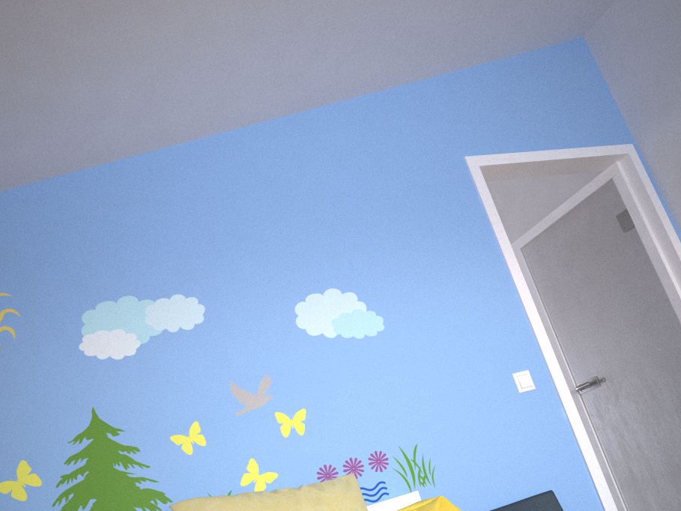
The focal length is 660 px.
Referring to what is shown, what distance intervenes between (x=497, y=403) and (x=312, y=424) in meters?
0.75

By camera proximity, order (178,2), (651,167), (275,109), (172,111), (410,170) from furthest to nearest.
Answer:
(651,167), (410,170), (275,109), (172,111), (178,2)

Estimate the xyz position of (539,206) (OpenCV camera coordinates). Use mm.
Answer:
(1247, -306, 4186)

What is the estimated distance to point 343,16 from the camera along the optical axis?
2.41m

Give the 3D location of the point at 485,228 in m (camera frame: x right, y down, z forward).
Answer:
(0.63, -0.12, 2.89)

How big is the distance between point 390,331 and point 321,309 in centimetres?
28

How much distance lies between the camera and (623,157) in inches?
135

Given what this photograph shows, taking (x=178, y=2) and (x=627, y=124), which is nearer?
(x=178, y=2)

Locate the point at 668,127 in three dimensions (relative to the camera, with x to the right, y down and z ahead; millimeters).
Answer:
(1603, -625, 3277)

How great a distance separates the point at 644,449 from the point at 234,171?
8.36 ft

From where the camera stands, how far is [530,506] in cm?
231

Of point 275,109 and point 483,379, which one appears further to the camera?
point 275,109

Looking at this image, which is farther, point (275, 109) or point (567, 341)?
point (567, 341)

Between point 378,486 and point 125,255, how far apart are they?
1.19 m

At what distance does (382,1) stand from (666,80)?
1.64 metres

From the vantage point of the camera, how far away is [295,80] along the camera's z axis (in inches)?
103

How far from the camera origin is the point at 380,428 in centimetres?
232

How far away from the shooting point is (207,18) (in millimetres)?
2069

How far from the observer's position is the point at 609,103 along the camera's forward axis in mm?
3537

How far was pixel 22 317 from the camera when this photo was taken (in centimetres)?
212

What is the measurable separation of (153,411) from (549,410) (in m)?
1.51

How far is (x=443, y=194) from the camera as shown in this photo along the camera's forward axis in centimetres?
290

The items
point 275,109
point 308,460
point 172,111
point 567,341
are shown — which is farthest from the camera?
point 567,341
